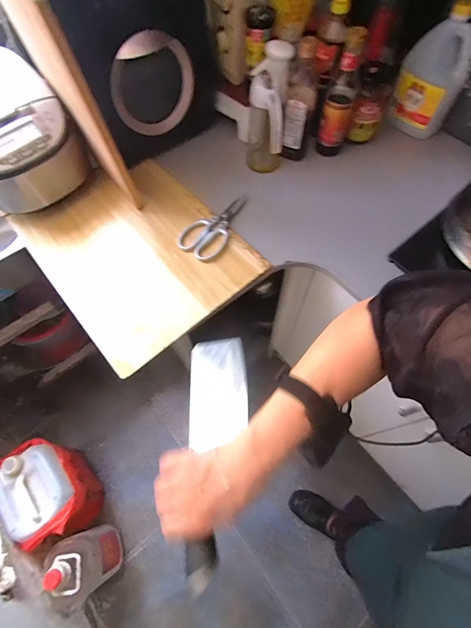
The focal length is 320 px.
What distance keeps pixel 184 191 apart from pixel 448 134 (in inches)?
27.48

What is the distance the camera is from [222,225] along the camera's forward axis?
70.6cm

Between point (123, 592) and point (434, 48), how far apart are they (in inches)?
70.54

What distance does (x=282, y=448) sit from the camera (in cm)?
33.4

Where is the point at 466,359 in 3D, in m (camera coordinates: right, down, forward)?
(0.169, 0.033, 0.233)

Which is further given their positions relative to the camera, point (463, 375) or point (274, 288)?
point (274, 288)

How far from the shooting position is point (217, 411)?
44.5cm

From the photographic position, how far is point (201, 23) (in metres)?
0.709

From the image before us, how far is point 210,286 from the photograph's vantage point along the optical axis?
25.69 inches

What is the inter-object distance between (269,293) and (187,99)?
625 mm

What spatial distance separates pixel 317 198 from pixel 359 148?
0.167 metres

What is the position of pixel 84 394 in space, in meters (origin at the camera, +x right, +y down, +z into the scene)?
(-0.674, 0.358, 1.431)

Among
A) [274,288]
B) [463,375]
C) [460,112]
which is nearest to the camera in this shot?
[463,375]

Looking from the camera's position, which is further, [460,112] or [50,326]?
[50,326]

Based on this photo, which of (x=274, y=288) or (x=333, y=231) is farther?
(x=274, y=288)

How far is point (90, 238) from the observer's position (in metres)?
0.727

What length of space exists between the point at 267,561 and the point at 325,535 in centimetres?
22.5

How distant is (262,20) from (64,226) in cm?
62.7

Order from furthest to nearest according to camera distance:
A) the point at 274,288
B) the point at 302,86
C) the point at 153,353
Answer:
the point at 274,288, the point at 302,86, the point at 153,353

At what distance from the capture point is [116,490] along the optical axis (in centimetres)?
124.7

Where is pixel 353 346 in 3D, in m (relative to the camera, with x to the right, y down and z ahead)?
(0.125, 0.035, 0.339)

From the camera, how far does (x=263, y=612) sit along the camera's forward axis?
1.073 m

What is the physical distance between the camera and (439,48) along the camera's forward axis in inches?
28.07
